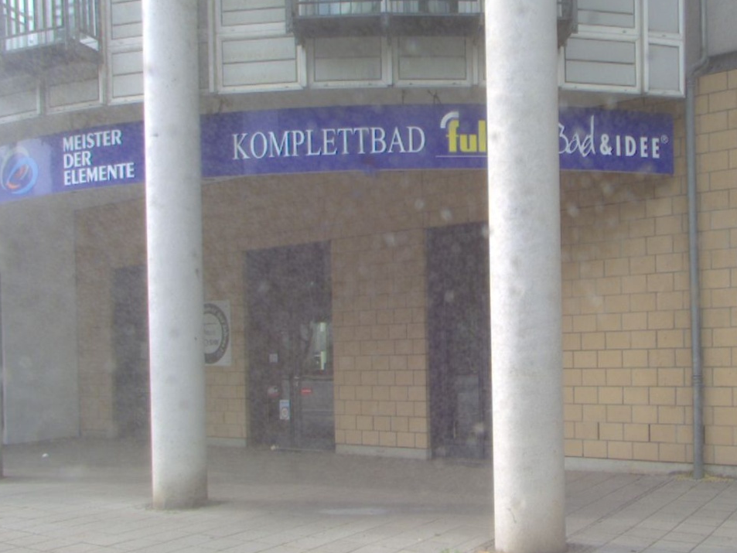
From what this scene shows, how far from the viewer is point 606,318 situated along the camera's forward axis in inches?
334

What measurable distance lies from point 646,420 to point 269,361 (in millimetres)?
6282

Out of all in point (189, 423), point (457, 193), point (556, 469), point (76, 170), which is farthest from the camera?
point (457, 193)

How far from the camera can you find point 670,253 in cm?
808

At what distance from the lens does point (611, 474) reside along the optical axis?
8213 mm

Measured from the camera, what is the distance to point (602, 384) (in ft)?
27.8

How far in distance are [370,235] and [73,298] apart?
697 centimetres

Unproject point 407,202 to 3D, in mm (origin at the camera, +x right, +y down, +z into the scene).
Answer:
(549, -955, 10380)

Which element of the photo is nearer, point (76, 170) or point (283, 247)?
point (76, 170)

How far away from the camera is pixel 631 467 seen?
814 centimetres

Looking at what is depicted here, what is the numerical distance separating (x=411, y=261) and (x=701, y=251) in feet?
12.4

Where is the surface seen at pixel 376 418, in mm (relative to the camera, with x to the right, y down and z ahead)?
(115, 1897, 10448)

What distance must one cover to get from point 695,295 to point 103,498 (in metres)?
6.42

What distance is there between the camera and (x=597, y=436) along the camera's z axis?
8409 mm

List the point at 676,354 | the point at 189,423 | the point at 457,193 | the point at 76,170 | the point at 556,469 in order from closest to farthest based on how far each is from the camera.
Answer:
1. the point at 556,469
2. the point at 189,423
3. the point at 676,354
4. the point at 76,170
5. the point at 457,193

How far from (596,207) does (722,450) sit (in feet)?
9.67

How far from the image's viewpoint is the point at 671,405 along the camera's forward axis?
26.0 feet

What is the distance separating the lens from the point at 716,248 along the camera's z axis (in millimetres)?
7778

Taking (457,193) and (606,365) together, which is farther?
(457,193)

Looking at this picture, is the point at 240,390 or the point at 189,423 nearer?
the point at 189,423

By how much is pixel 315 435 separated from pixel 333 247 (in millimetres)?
3953

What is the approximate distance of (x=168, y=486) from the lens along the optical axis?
719 cm

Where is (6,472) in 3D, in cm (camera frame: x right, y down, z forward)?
(-459, 243, 1011)
